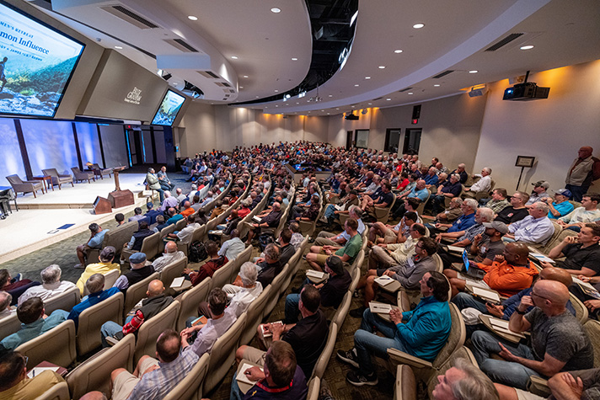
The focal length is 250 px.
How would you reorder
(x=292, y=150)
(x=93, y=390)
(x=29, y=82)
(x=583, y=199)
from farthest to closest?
(x=292, y=150), (x=29, y=82), (x=583, y=199), (x=93, y=390)

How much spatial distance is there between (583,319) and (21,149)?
15.4m

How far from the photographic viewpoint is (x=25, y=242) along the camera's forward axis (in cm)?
571

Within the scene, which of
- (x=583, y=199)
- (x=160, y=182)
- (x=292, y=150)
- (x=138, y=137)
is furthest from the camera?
(x=292, y=150)

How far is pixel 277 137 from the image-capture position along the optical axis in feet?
87.1

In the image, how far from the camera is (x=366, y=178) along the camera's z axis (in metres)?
8.87

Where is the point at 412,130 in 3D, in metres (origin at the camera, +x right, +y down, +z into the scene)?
(6.14, -3.82, 13.59)

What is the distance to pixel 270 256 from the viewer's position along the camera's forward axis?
3.18 meters

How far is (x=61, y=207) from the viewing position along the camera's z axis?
329 inches

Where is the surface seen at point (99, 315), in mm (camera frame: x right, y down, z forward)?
(-2123, 1220, 2633)

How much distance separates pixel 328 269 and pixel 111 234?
4.47 m

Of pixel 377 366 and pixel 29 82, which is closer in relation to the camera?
pixel 377 366

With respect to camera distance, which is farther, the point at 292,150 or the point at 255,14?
the point at 292,150

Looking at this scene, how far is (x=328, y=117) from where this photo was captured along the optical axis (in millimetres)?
26938

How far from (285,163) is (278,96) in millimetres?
6027

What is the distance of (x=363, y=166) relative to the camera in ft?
38.7

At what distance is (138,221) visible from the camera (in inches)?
211

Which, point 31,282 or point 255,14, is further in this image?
point 255,14

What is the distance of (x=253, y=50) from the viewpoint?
6727mm

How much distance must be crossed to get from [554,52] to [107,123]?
56.4ft

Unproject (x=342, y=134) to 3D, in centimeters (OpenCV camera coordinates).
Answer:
(401, -619, 2347)

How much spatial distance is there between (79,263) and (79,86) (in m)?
6.17

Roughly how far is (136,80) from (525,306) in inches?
508
